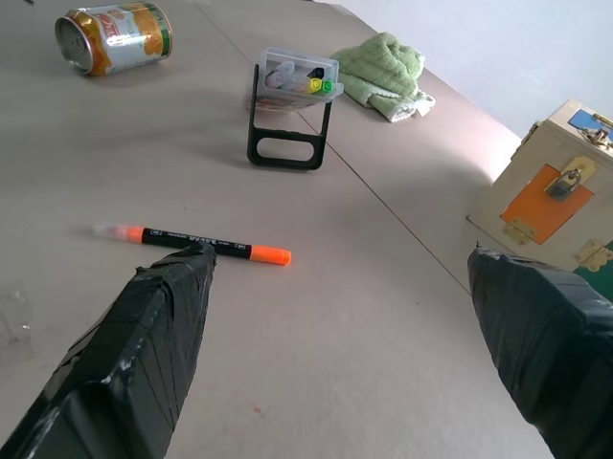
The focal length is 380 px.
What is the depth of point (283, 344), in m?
0.230
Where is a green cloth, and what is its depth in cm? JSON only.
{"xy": [381, 70], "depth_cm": 50.1}
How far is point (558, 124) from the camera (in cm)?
30.2
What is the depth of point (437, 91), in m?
0.643
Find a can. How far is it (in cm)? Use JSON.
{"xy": [113, 37], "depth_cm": 35.9}
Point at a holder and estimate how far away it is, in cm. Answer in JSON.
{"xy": [292, 106], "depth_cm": 38.4}
